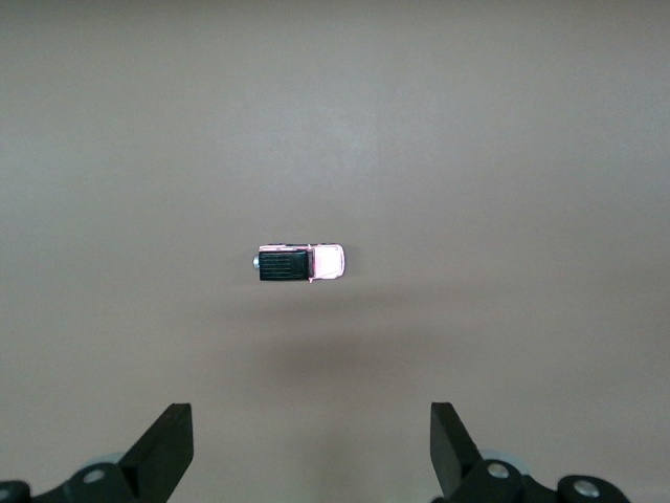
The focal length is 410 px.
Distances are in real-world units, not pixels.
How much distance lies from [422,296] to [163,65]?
0.51 meters

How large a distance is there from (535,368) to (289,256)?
1.402 ft

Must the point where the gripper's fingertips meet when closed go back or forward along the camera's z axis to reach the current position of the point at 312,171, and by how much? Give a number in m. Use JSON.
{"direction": "forward", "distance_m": 0.441}

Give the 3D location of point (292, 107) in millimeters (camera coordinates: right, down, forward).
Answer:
(-67, -217, 592)

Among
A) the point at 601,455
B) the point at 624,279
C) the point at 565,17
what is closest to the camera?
the point at 565,17

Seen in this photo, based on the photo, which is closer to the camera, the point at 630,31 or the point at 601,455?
the point at 630,31

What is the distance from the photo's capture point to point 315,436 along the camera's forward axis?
2.182 ft

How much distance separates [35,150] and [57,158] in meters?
0.04

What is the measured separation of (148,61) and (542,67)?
1.874 feet

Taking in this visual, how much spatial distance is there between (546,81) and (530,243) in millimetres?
236

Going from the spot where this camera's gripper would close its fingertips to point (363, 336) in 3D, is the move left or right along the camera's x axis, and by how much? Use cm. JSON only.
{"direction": "right", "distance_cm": 5.1}

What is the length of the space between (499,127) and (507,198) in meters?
0.10

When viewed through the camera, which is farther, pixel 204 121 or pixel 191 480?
pixel 191 480

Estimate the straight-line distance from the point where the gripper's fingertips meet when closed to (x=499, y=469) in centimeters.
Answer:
7.8

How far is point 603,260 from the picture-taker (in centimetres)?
61.6

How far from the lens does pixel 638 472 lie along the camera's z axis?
66.4cm

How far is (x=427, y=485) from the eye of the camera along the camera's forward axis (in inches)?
26.55

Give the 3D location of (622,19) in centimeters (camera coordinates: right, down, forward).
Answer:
(40.0, -33.3, 56.8)

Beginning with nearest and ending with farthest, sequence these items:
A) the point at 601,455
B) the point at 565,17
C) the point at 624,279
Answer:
the point at 565,17, the point at 624,279, the point at 601,455

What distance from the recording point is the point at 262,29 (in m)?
0.58

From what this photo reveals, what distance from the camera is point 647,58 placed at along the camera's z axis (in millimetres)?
574

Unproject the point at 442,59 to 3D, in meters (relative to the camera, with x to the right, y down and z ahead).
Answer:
(0.149, -0.283, 0.579)

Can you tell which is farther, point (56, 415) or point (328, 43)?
point (56, 415)

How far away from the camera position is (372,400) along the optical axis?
0.66m

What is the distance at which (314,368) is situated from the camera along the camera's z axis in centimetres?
64.9

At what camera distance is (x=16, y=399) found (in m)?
0.66

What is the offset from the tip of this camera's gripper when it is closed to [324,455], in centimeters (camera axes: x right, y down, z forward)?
(-1.3, 26.8, 50.5)
